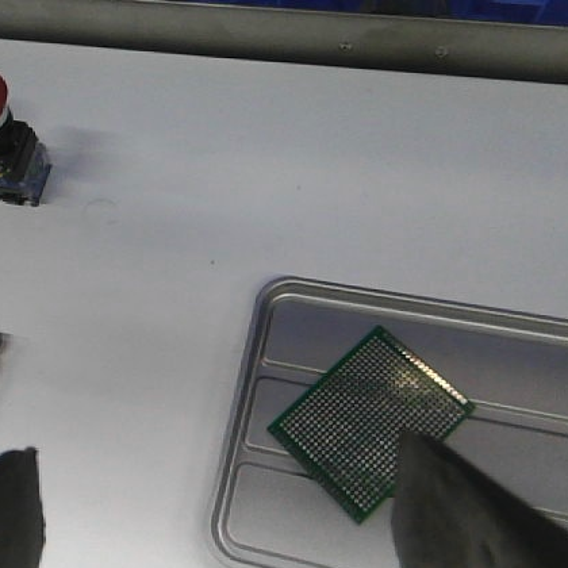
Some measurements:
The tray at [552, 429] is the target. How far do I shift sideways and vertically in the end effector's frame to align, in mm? right by 156 millimeters; down by 90 millimeters
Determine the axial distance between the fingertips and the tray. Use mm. 174 millimeters
